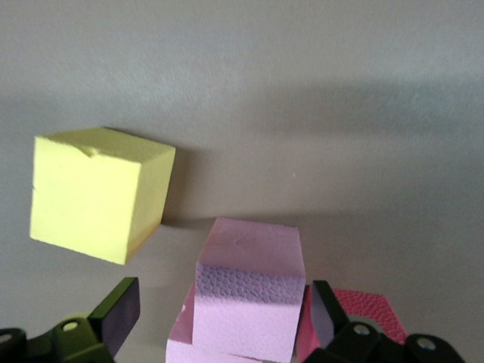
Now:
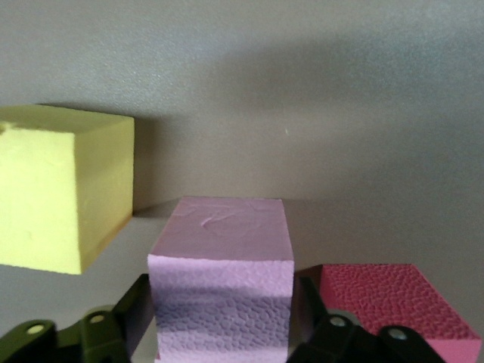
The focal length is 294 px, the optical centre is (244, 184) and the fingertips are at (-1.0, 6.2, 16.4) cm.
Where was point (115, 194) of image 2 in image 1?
[154, 206]
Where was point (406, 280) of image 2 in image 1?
[375, 307]
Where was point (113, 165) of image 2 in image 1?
[157, 185]
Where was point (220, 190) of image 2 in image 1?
[235, 212]
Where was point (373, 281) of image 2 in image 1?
[348, 305]
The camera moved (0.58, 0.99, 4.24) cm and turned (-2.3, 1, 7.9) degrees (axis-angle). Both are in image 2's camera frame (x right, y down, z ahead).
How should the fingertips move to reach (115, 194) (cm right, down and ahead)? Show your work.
In image 1: (154, 206)
Lens distortion: small
Corrected for the turn = (154, 206) rotated by (2.3, -1, -7.9) degrees = (152, 207)
Shift in x = 152 − 115 = 37 px
Pixels from centre = 152 − 244 = -92 px
Depth = (focal length × move right − pixels from centre × move ahead) ÷ shift = (294 × 0.58 − (-92) × 4.24) ÷ 37 = (170.52 − (-390.08)) ÷ 37 = 560.6 ÷ 37 = 15.2 cm
Right of the camera = (x − centre x) × depth ÷ focal length = (115 − 244) × 15.2 ÷ 294 = -6.7 cm
Down from the camera = (y − centre y) × depth ÷ focal length = (194 − 184) × 15.2 ÷ 294 = 0.5 cm
Offset = (right, down, depth) − fingertips = (-6.7, 0.5, 15.2) − (-1.0, 6.2, 16.4) = (-5.7, -5.7, -1.2) cm
If I closed now, would that point be between the fingertips? no
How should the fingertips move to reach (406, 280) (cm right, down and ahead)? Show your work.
In image 1: (375, 307)
Lens distortion: small
Corrected for the turn = (375, 307) rotated by (2.3, -1, -7.9) degrees = (382, 274)
Shift in x = 382 − 406 = -24 px
Pixels from centre = 382 − 244 = 138 px
Depth = (focal length × move right − pixels from centre × move ahead) ÷ shift = (294 × 0.58 − 138 × 4.24) ÷ (-24) = (170.52 − 585.12) ÷ (-24) = -414.6 ÷ (-24) = 17.3 cm
Right of the camera = (x − centre x) × depth ÷ focal length = (406 − 244) × 17.3 ÷ 294 = 9.5 cm
Down from the camera = (y − centre y) × depth ÷ focal length = (280 − 184) × 17.3 ÷ 294 = 5.6 cm
Offset = (right, down, depth) − fingertips = (9.5, 5.6, 17.3) − (-1.0, 6.2, 16.4) = (10.5, -0.6, 0.9) cm
If I closed now, would that point be between the fingertips? no
